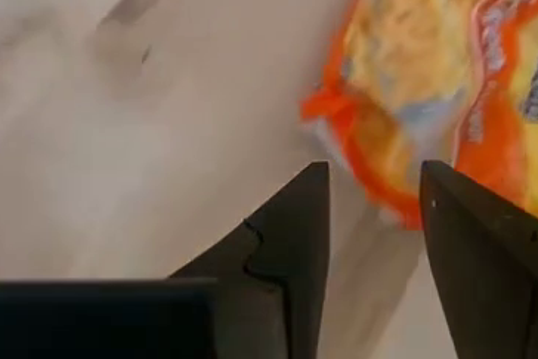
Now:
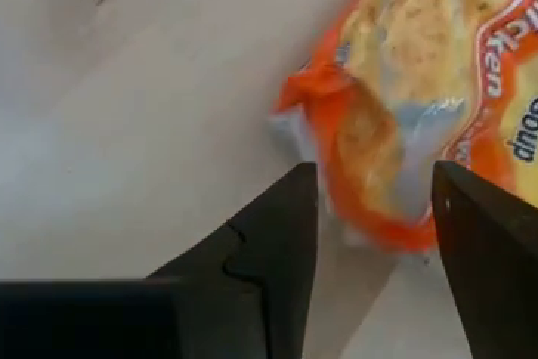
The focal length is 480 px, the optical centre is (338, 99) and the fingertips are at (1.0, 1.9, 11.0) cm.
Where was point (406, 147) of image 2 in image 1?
[414, 138]
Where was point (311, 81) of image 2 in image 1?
[323, 100]
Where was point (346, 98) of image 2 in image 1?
[354, 108]
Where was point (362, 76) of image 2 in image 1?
[364, 87]
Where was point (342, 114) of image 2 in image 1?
[354, 120]
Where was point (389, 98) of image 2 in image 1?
[389, 102]
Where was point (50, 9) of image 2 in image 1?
[109, 76]
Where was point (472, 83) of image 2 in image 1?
[470, 65]
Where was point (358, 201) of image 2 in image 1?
[383, 187]
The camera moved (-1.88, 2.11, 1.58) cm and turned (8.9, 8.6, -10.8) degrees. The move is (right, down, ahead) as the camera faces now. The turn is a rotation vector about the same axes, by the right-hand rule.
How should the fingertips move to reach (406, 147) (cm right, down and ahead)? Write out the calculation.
Match in image 1: (414, 138)
Lens distortion: small
With the camera's turn undone = (414, 138) rotated by (-8.9, -8.6, 10.8) degrees = (327, 221)
Disparity in x = 327 − 406 = -79 px
Pixels from centre = 327 − 338 = -11 px
Depth = (focal length × move right − pixels from centre × move ahead) / disparity = (480 × (-1.88) − (-11) × 1.58) / (-79) = (-902.4 − (-17.38)) / (-79) = -885.02 / (-79) = 11.2 cm
Right of the camera = (x − centre x) × depth / focal length = (406 − 338) × 11.2 / 480 = 1.6 cm
Down from the camera = (y − centre y) × depth / focal length = (147 − 99) × 11.2 / 480 = 1.1 cm
Offset = (right, down, depth) − fingertips = (1.6, 1.1, 11.2) − (1.0, 1.9, 11.0) = (0.6, -0.8, 0.2) cm
Between the fingers? maybe
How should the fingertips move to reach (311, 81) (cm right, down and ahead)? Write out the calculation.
Match in image 1: (323, 100)
Lens distortion: small
With the camera's turn undone = (323, 100) rotated by (-8.9, -8.6, 10.8) degrees = (243, 166)
Disparity in y = 166 − 81 = 85 px
Pixels from centre = 166 − 99 = 67 px
Depth = (focal length × move down − pixels from centre × move ahead) / disparity = (480 × 2.11 − 67 × 1.58) / 85 = (1012.8 − 105.86) / 85 = 906.94 / 85 = 10.7 cm
Right of the camera = (x − centre x) × depth / focal length = (311 − 338) × 10.7 / 480 = -0.6 cm
Down from the camera = (y − centre y) × depth / focal length = (81 − 99) × 10.7 / 480 = -0.4 cm
Offset = (right, down, depth) − fingertips = (-0.6, -0.4, 10.7) − (1.0, 1.9, 11.0) = (-1.6, -2.3, -0.3) cm
Between the fingers? no
